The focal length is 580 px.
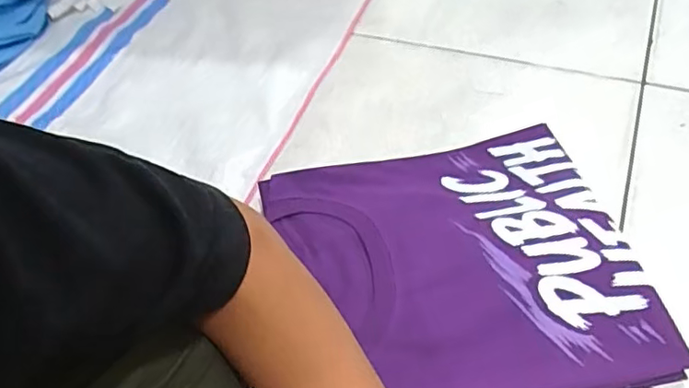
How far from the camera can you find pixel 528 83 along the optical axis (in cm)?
75.2

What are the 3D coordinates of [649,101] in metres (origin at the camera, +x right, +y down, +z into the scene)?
(0.378, -0.114, 0.733)

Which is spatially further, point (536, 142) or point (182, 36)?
point (182, 36)

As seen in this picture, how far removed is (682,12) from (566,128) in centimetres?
32.1

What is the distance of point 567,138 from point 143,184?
0.532 metres

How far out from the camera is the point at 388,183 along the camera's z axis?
0.618 metres

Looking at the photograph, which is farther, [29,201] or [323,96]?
[323,96]

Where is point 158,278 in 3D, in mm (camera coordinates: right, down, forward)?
(-95, 44, 296)

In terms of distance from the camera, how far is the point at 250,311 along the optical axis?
0.324m

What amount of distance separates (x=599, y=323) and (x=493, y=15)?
564mm

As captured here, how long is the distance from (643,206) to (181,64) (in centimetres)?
64.4

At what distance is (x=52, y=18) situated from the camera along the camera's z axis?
3.303 ft

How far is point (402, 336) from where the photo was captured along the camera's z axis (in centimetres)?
50.4

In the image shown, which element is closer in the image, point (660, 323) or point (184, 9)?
point (660, 323)

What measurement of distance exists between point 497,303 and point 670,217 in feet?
0.765

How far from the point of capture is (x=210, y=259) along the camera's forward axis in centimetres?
31.1

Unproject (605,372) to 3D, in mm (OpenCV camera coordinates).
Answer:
(217, 149, 489)

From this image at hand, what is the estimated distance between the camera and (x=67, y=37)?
1.006m

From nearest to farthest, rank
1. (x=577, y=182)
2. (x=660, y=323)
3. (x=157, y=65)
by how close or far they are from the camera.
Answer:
(x=660, y=323) < (x=577, y=182) < (x=157, y=65)

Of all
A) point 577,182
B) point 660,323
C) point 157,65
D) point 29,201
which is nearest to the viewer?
point 29,201

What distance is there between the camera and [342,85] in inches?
30.81

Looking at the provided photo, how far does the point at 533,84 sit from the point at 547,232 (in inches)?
10.70

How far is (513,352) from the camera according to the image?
1.641 feet
